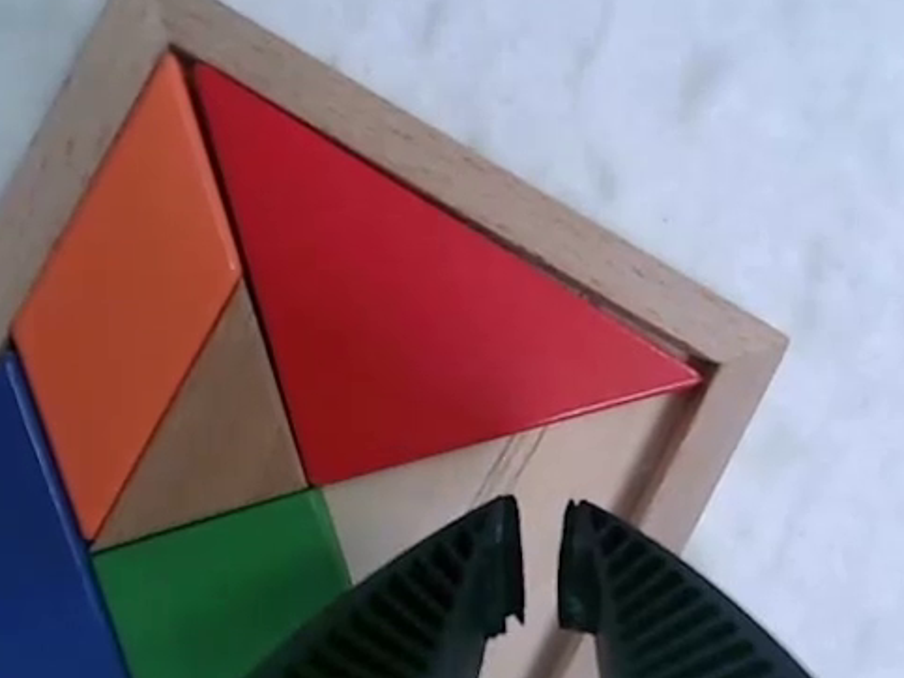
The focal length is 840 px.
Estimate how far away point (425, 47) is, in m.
0.15
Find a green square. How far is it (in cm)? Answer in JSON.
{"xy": [212, 598], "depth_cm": 14.4}
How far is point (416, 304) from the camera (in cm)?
14.6
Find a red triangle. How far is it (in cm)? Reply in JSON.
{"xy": [408, 308], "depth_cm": 14.6}
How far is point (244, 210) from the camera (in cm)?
14.1
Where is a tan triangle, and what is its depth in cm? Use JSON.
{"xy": [212, 439], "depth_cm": 14.2}
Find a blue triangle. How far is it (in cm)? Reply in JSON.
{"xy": [15, 570], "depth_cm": 13.9}
